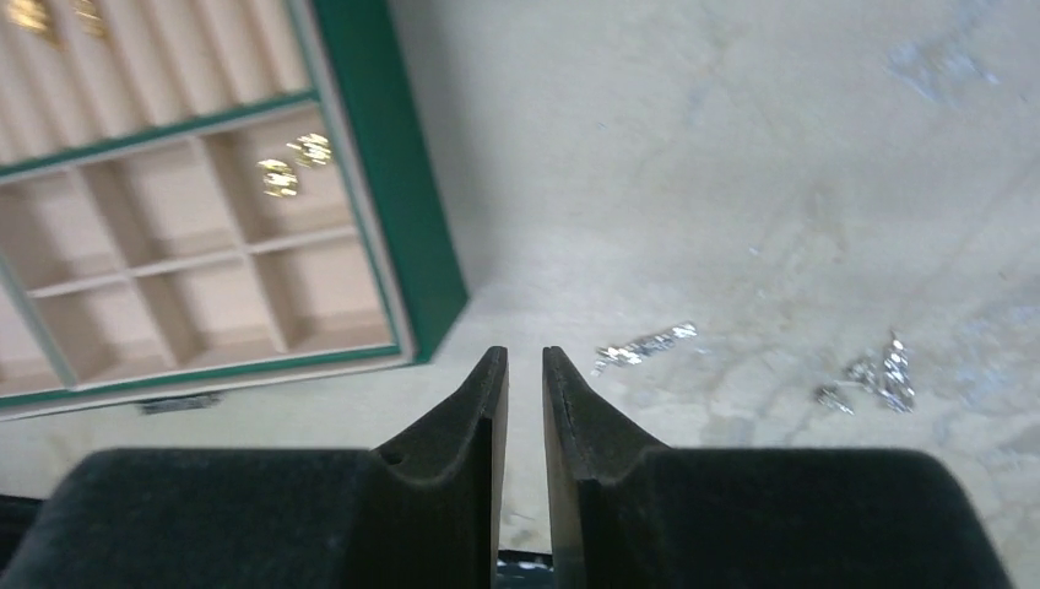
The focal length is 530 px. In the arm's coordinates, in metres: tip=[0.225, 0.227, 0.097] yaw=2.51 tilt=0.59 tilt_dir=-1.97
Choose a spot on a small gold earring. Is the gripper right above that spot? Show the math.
Small gold earring: at (280, 177)
Going straight down, the gripper lands at: (557, 274)
Offset right in the image ≈ -0.091 m
Offset up in the image ≈ 0.045 m
Image right, in the arm's axes = (cos(yaw), sin(yaw)) = (cos(2.51), sin(2.51)) = (-0.807, 0.590)
Image up, in the arm's axes = (-sin(yaw), cos(yaw)) = (-0.590, -0.807)
Move = offset right × image right + offset up × image up = -0.091 × (-0.807, 0.590) + 0.045 × (-0.590, -0.807) = (0.047, -0.090) m
Goal = tip + move = (0.225, 0.227) + (0.047, -0.090) = (0.272, 0.137) m
Length of the move = √(0.047² + (-0.090)²) = 0.102 m
Lined up (within 0.02 m)? 0.102 ≥ 0.02, so no
